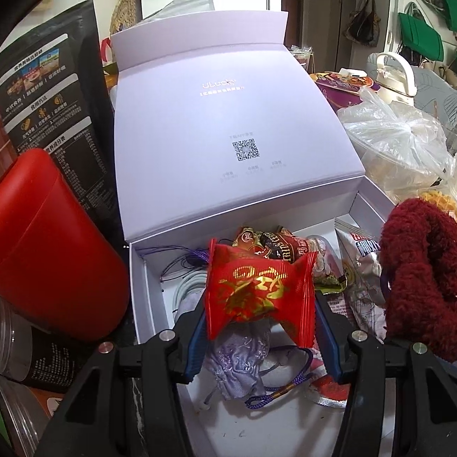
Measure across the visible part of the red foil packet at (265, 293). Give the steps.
Physical size ≈ 5.2 cm
Endpoints: (206, 288), (314, 298)
Size in pixels = √((314 − 206)² + (298 − 288)²) = 108 px
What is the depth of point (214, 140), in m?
0.162
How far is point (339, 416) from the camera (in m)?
0.112
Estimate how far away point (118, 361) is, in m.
0.059
